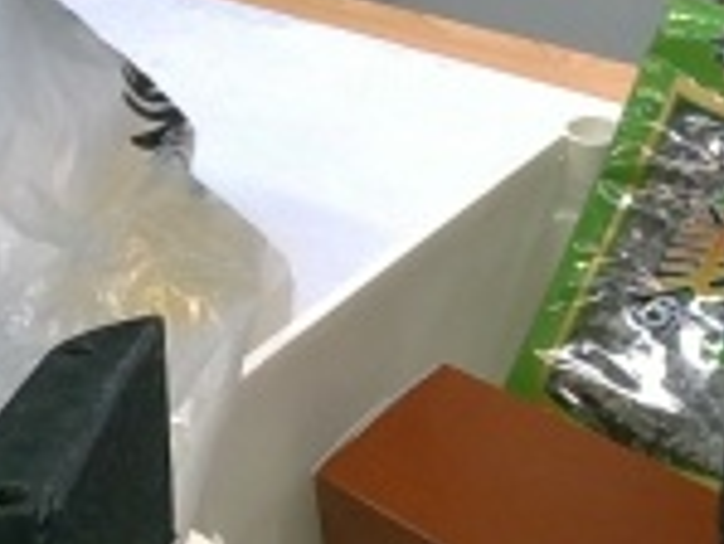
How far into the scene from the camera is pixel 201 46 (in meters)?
0.581

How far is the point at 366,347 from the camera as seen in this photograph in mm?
251

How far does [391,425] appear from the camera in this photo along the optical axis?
240 mm

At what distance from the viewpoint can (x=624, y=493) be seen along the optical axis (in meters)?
0.218

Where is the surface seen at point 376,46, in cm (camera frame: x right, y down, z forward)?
(0.8, -12.1, 57.3)

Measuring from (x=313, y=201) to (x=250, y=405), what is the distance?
22.2 cm

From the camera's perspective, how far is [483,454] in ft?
0.754

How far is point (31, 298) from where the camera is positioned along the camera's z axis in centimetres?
21.3

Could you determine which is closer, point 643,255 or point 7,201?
point 7,201

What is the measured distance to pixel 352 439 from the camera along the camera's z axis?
237mm

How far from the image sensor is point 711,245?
0.877 ft

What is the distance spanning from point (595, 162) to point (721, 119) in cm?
4.1

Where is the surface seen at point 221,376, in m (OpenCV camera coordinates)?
(-0.028, 0.021, 0.208)

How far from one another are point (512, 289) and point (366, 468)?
0.300 ft

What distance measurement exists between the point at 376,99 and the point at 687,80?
0.836 feet

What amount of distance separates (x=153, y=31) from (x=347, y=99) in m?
0.151

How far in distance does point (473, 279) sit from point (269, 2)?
0.414 metres

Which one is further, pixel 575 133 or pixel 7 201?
pixel 575 133

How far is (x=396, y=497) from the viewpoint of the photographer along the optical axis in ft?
0.727

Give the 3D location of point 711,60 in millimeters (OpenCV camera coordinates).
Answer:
(89, -53, 270)

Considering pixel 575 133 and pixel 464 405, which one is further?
pixel 575 133
